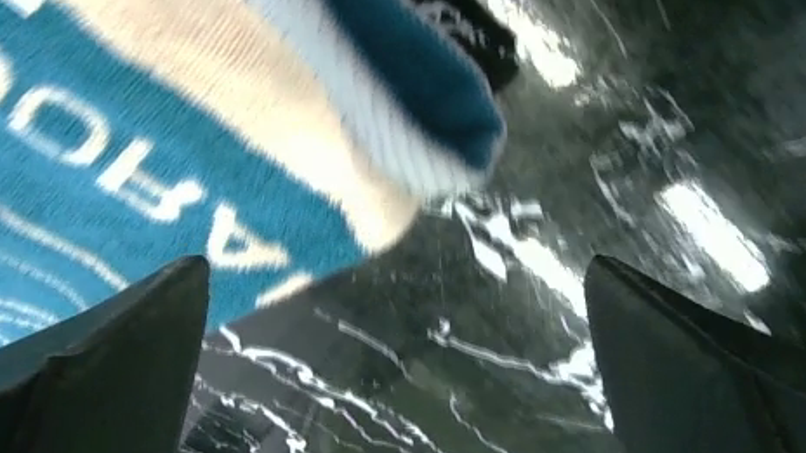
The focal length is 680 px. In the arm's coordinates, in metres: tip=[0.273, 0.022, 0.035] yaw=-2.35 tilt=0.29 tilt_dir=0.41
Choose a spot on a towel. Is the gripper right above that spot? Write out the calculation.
Towel: at (219, 89)
Where the gripper would land: (416, 213)
Gap right in the image ≈ -0.044 m
Gap up in the image ≈ 0.030 m
Image right, in the arm's axes = (cos(yaw), sin(yaw)) = (cos(-2.35), sin(-2.35)) = (-0.703, -0.711)
Image up, in the arm's axes = (-sin(yaw), cos(yaw)) = (0.711, -0.703)
Move = gap right × image right + gap up × image up = -0.044 × (-0.703, -0.711) + 0.030 × (0.711, -0.703) = (0.052, 0.010) m
Target = tip + move = (0.273, 0.022) + (0.052, 0.010) = (0.325, 0.032) m
Distance to move = √(0.052² + 0.010²) = 0.053 m
Lined up (within 0.02 m)? 0.053 ≥ 0.02, so no
